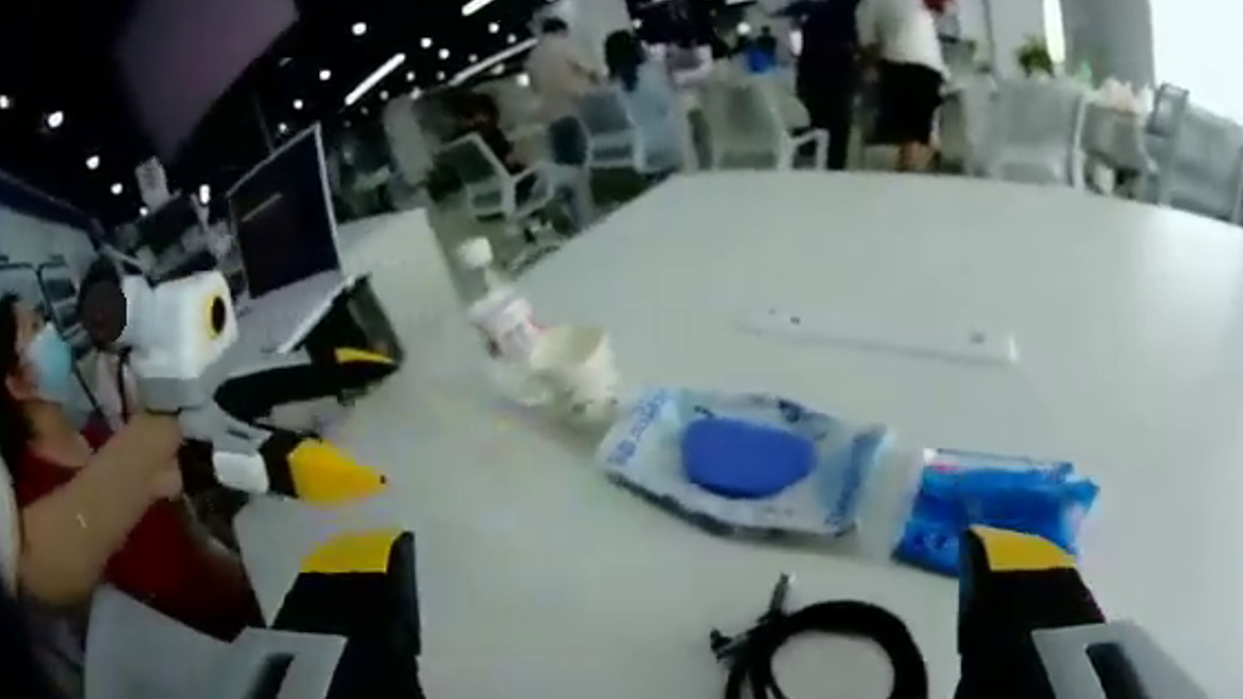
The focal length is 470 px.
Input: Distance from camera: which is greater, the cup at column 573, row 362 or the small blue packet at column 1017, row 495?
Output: the cup
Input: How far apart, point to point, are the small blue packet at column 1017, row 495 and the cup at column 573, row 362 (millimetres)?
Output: 342 mm
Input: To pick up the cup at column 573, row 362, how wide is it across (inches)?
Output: 2.9 in
